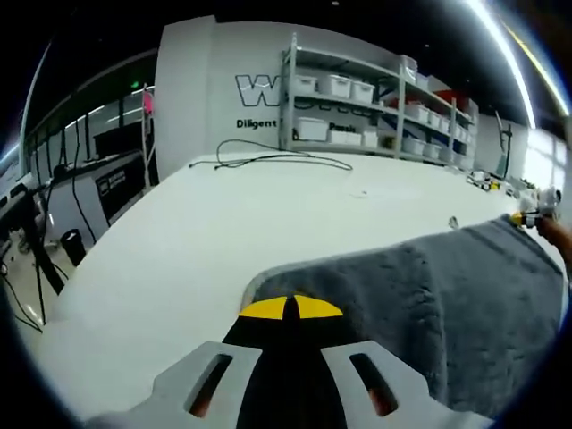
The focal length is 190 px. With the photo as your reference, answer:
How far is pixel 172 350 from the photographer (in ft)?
0.278

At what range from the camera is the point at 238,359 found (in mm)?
53

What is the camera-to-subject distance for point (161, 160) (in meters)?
1.941

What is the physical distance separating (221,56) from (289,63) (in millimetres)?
909

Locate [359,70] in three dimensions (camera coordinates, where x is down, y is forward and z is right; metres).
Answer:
(-1.901, 1.858, 0.923)

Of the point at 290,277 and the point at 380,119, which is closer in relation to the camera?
the point at 290,277

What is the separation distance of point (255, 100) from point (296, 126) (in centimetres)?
67.5

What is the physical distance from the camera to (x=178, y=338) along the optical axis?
9.5cm

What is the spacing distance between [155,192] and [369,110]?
304.1cm

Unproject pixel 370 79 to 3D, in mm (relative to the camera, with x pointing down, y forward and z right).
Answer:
(-2044, 2160, 1222)

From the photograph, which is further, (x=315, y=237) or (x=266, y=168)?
(x=266, y=168)

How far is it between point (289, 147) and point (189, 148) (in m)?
1.221

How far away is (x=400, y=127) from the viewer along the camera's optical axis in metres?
2.028

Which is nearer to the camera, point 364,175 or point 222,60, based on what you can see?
point 364,175

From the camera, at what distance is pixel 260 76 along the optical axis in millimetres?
1994

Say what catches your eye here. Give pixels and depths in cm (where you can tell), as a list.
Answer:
- white wall [241, 71]: 190.3 cm
- black cable [268, 161]
- grey metal shelving rack [375, 107]: 185.6 cm
- broad white table [223, 232]: 22.6 cm
- dark grey terry towel [448, 295]

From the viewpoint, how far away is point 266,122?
230.0 centimetres

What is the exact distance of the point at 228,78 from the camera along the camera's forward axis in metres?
1.893
